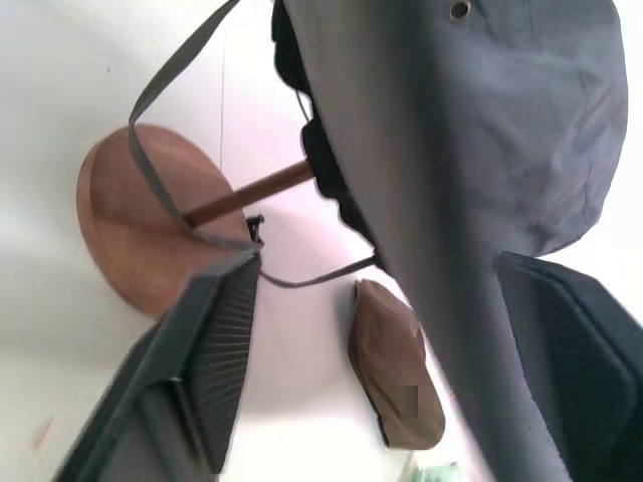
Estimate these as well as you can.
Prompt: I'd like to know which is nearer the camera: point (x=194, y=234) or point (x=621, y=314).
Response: point (x=621, y=314)

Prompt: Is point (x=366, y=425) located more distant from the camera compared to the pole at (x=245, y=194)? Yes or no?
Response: yes

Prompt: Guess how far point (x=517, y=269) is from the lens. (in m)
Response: roughly 0.090 m

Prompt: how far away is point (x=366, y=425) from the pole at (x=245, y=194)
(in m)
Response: roughly 0.299 m

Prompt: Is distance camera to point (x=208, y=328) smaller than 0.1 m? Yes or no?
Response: yes

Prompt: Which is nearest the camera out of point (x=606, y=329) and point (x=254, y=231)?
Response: point (x=606, y=329)

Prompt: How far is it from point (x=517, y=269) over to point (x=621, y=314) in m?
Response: roughly 0.025 m

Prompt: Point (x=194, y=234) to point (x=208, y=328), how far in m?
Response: roughly 0.253 m

